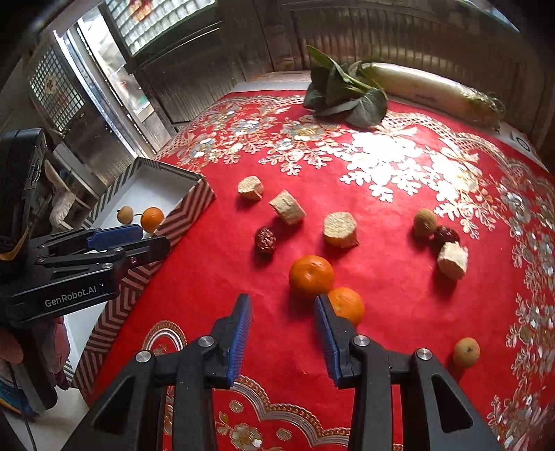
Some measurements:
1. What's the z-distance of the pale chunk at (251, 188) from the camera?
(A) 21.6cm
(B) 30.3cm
A
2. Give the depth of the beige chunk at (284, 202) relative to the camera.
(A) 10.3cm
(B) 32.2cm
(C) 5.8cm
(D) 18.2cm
D
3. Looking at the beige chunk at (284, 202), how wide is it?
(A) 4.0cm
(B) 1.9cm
B
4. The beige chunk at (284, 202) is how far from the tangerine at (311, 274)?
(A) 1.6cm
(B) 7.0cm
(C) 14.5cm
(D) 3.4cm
B
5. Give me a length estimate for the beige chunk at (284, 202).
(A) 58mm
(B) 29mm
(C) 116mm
B
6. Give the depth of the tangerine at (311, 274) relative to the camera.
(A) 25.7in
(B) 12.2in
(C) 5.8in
C
